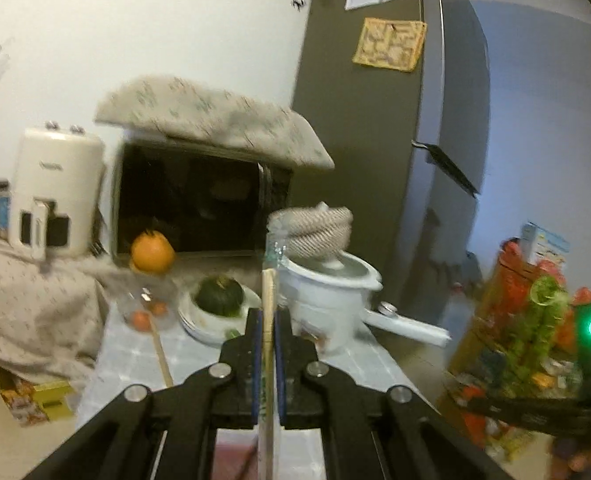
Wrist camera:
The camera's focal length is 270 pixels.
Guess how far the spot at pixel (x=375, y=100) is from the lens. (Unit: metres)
0.717 metres.
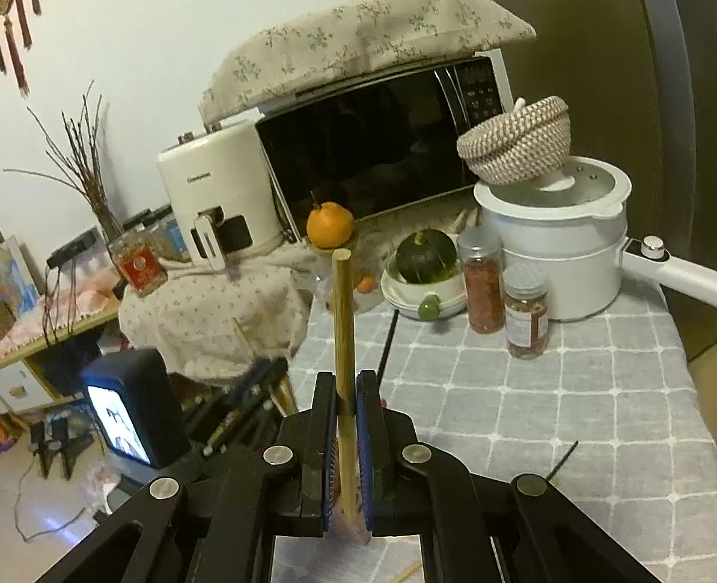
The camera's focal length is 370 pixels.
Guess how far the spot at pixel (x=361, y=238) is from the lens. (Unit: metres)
0.667 metres.
